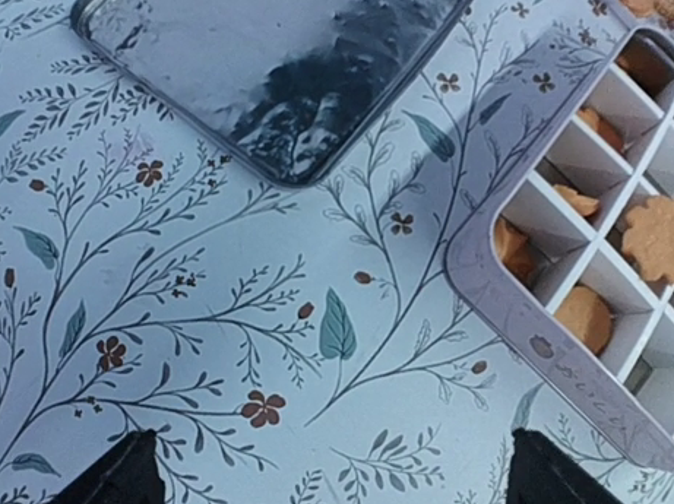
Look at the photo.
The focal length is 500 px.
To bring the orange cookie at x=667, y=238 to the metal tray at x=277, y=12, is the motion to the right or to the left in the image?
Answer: left
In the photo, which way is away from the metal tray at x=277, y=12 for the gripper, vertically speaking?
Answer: down
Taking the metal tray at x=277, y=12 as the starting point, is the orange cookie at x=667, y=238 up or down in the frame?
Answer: down
